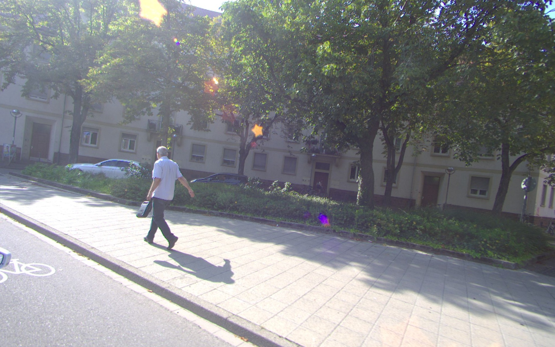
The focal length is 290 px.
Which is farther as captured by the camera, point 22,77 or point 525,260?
point 22,77

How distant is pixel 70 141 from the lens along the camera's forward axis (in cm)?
2138

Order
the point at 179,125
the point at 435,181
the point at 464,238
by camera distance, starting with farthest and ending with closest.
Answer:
the point at 179,125 > the point at 435,181 > the point at 464,238

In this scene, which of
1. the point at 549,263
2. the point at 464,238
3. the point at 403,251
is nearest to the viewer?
the point at 403,251

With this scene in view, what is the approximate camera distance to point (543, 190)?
71.7 feet

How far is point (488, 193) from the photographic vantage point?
73.7 feet

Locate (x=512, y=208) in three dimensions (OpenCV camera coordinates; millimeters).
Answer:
(17729, 1986, 21594)

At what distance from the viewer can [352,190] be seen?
2670 centimetres

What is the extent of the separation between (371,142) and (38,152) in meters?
26.8

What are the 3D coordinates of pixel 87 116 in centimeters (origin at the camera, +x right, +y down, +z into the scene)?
(-1463, -479, 2185)

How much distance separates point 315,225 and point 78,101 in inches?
858

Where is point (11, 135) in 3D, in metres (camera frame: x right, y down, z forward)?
(-20.98, -3.47, 22.41)

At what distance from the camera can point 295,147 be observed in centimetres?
2775

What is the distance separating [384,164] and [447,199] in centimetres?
603

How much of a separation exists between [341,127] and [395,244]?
6.51 m

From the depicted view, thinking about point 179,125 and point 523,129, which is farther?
point 179,125

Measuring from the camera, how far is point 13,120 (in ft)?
73.4

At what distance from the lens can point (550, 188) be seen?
23.1 meters

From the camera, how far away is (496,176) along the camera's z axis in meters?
22.3

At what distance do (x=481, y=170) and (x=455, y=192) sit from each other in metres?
2.42

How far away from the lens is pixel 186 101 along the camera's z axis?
12476 mm

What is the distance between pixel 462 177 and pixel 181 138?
24.7 metres

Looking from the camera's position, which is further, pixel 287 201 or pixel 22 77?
pixel 22 77
